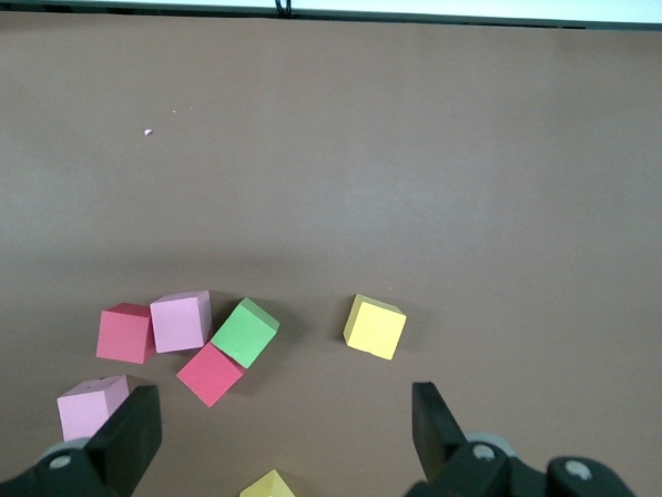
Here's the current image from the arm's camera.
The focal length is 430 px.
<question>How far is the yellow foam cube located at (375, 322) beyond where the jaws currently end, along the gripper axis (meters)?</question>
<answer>Around 0.352 m.</answer>
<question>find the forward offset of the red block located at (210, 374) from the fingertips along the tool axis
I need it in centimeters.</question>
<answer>Around 35.2 cm.</answer>
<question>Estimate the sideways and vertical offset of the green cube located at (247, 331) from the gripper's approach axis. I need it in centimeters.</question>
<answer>Left: 6.9 cm; down: 10.4 cm.</answer>
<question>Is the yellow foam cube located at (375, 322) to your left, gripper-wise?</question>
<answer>Nope.</answer>
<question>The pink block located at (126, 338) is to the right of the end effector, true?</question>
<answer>Nope.</answer>
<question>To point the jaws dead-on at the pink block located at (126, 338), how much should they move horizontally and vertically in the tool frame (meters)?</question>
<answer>Left: 0.221 m; down: 0.115 m.</answer>
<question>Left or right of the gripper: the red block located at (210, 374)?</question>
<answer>Left.</answer>
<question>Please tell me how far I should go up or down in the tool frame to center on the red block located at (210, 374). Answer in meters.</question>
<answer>Down: 0.158 m.</answer>
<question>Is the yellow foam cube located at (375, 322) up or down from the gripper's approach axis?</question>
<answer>Down.</answer>
